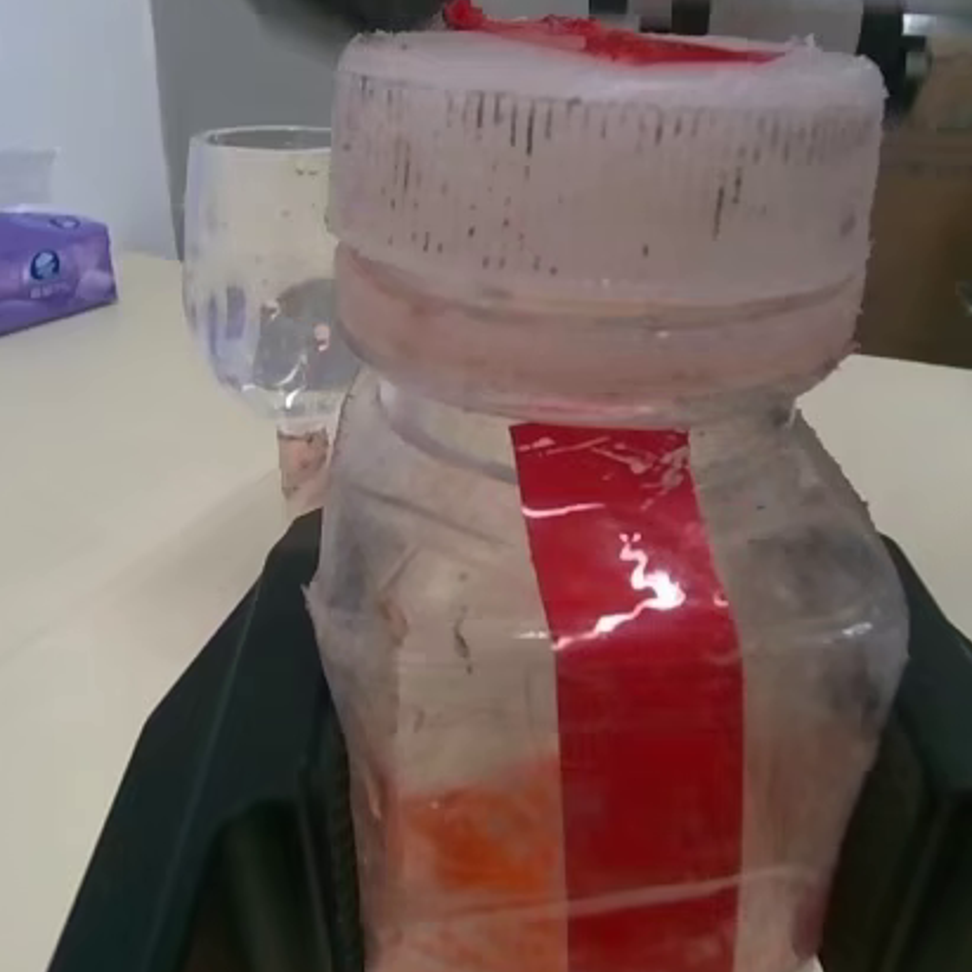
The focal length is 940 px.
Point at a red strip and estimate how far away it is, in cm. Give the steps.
Position in the image: (637, 608)
Opposite edges: (559, 717), (740, 697)
Span in pixels = sqrt((740 - 559)^2 + (717 - 697)^2) = 182 px
Physical span: about 1.1 cm
Distance = focal length * physical span / span in pixels = 940 * 1.1 / 182 = 5.7 cm
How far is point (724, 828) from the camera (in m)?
0.060
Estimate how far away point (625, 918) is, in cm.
6.2
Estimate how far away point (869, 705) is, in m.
0.062
